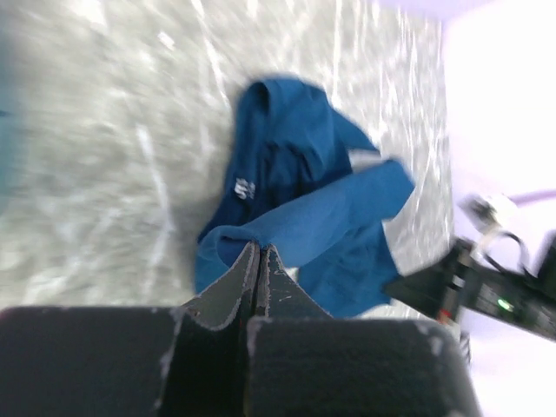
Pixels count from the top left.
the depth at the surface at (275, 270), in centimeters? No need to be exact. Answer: 11 cm
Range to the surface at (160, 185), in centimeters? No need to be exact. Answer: 32 cm
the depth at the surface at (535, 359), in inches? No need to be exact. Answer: 28 in
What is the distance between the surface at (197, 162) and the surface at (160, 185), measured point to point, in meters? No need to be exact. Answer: 0.05 m
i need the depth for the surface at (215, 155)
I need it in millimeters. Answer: 356 mm
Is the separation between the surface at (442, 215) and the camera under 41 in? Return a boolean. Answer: true
